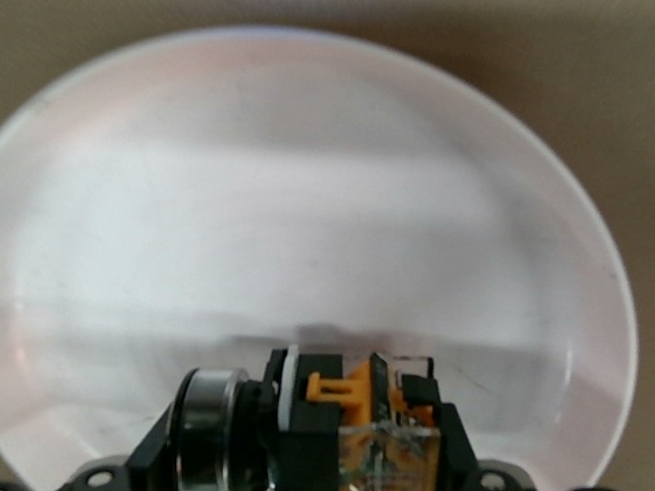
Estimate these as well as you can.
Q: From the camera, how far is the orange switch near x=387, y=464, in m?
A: about 0.128 m
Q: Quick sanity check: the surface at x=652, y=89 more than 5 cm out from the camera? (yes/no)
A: yes
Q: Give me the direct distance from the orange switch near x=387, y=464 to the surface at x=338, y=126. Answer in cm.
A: about 8.2 cm
